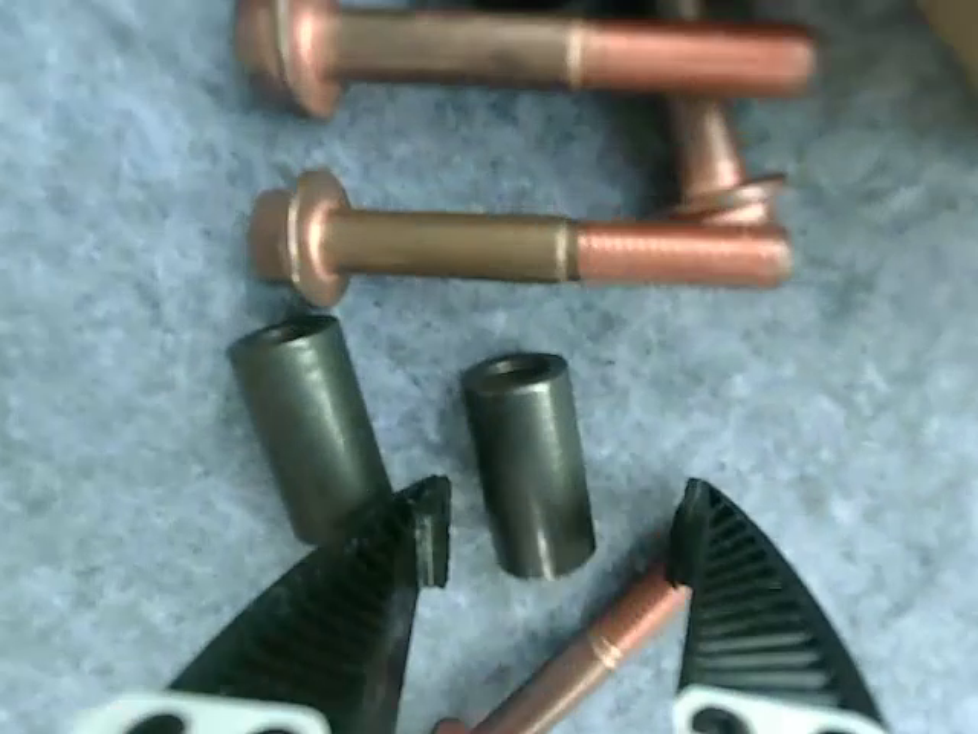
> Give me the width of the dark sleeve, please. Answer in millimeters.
17 mm
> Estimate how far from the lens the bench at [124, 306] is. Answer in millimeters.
116 mm
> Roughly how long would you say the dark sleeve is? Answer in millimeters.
38 mm
